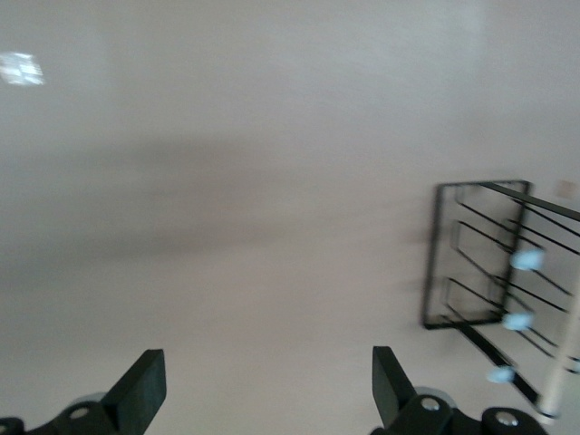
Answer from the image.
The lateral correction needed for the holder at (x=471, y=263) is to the right.
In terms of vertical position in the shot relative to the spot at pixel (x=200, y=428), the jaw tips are further up.
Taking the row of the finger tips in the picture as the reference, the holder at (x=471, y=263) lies above it.
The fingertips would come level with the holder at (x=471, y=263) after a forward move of 13.7in.
